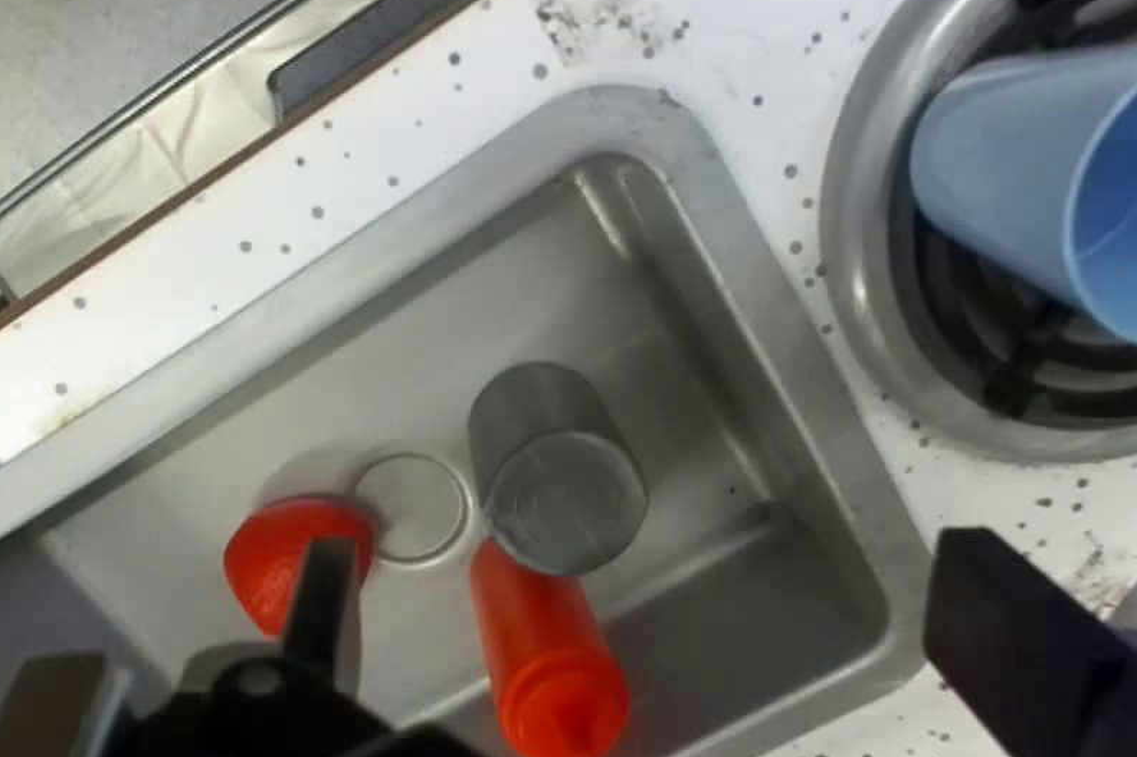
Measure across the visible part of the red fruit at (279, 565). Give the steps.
True span ≈ 4.7 cm
Edges: (233, 594), (364, 512)
Span in the image = √((364 − 233)² + (594 − 512)²) = 155 px
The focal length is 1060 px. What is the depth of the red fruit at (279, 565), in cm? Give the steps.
Distance = focal length × true span / span in the image = 1060 × 4.7 / 155 = 32.1 cm
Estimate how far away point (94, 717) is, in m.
0.105
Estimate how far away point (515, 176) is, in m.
0.234
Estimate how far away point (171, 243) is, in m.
0.243
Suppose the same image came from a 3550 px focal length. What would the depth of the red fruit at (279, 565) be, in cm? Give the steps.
Distance = focal length × true span / span in the image = 3550 × 4.7 / 155 = 107.6 cm
